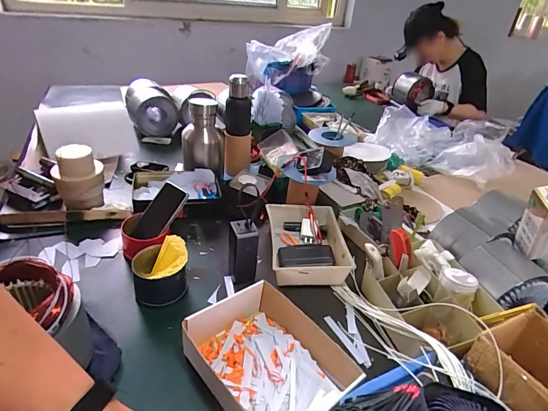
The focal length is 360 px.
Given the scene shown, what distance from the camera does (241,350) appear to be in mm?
604

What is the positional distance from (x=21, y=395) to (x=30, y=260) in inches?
10.26

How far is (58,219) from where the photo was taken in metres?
0.864

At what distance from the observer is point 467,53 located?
5.289ft

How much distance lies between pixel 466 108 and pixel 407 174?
768 mm

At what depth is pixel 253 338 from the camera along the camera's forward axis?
62.3 centimetres

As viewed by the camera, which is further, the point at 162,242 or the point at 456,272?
the point at 162,242

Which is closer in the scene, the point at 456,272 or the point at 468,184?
the point at 456,272

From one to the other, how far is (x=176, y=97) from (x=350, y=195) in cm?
85.8

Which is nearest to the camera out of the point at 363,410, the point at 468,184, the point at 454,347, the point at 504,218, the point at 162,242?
the point at 363,410

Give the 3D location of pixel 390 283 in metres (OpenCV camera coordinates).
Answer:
(0.229, 0.153, 0.707)

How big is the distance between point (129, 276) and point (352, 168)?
67.7cm

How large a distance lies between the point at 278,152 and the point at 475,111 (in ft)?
3.543

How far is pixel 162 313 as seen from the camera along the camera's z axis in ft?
2.239

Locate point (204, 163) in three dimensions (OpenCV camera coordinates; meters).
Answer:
(-0.204, -0.124, 1.061)

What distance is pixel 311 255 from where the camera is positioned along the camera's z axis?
0.835m

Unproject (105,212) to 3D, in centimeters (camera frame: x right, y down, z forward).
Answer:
(-41.7, 1.9, 89.1)

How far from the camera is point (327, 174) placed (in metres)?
0.908

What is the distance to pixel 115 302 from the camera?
27.45 inches

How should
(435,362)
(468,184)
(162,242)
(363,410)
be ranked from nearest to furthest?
(363,410) → (435,362) → (162,242) → (468,184)

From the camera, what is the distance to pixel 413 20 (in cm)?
155.5

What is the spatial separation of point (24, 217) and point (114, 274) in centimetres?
30.0

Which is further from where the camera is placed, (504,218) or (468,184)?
(468,184)
